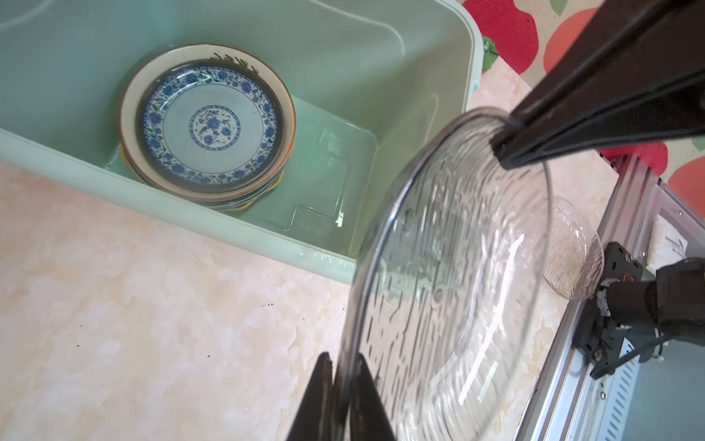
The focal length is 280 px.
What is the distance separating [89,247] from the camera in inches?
11.46

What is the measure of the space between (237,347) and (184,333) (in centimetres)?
5.8

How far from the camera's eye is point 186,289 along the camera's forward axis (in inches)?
12.22

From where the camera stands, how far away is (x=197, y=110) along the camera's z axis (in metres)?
0.30

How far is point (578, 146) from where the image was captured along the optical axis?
0.376 ft

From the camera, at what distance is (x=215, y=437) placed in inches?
11.51

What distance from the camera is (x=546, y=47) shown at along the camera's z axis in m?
0.55

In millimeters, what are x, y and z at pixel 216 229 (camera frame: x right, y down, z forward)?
(-77, 5, 155)

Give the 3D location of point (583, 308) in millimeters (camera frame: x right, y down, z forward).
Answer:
(363, 128, 460)

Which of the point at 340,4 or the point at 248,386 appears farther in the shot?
the point at 248,386

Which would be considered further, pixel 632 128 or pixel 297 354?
pixel 297 354

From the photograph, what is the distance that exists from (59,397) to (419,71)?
474 millimetres

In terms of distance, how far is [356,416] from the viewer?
0.229 feet

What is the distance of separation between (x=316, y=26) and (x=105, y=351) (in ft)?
1.27

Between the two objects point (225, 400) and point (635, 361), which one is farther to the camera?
point (635, 361)

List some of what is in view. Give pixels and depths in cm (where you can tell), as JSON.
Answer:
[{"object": "plates", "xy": [246, 197], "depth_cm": 29.5}, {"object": "blue-patterned plate", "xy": [209, 129], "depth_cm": 30.5}, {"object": "held glass plate", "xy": [457, 273]}]

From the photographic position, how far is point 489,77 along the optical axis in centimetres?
52.2

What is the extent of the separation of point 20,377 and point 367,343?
367 millimetres
